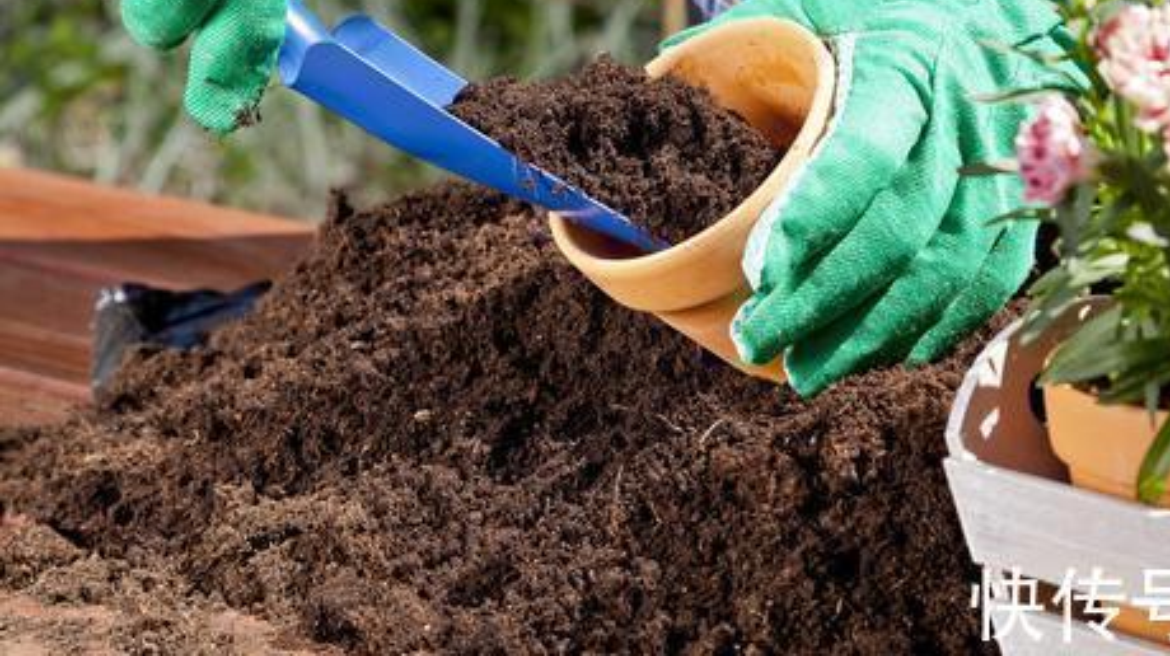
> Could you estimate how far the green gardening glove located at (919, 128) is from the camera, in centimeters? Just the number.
101.3
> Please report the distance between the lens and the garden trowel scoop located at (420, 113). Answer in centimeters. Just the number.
103.5
